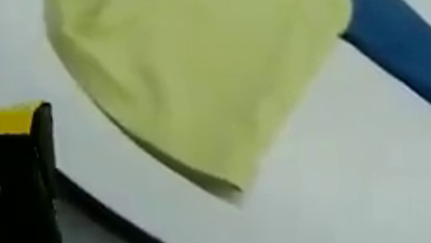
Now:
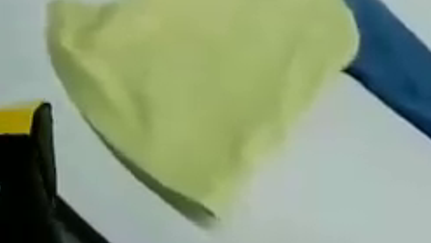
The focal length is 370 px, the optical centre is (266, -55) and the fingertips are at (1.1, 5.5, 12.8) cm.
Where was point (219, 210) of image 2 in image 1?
[242, 184]
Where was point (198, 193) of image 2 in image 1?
[217, 168]
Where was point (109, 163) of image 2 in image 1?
[123, 144]
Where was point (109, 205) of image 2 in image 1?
[126, 183]
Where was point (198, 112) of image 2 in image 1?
[207, 87]
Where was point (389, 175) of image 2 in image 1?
[391, 136]
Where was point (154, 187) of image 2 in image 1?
[172, 165]
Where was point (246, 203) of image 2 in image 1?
[264, 176]
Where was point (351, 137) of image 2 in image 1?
[353, 101]
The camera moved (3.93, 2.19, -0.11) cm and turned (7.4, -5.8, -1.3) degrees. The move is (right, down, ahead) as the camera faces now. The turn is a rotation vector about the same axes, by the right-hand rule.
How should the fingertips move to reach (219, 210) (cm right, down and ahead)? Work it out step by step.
Same point in image 1: (242, 184)
Lens distortion: too large to triangulate
Estimated depth ≈ 24.8 cm
Right of the camera ≈ -3.9 cm
Down from the camera ≈ 22.0 cm
Offset = (right, down, depth) - fingertips = (-3.9, 22.0, 24.8) - (1.1, 5.5, 12.8) = (-5.0, 16.5, 12.0) cm
Would the fingertips close on that exact spot? no
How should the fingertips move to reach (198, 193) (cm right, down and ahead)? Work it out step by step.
Same point in image 1: (217, 168)
Lens distortion: too large to triangulate
Estimated depth ≈ 25.7 cm
Right of the camera ≈ -5.8 cm
Down from the camera ≈ 20.8 cm
Offset = (right, down, depth) - fingertips = (-5.8, 20.8, 25.7) - (1.1, 5.5, 12.8) = (-6.9, 15.3, 12.9) cm
Would the fingertips close on that exact spot? no
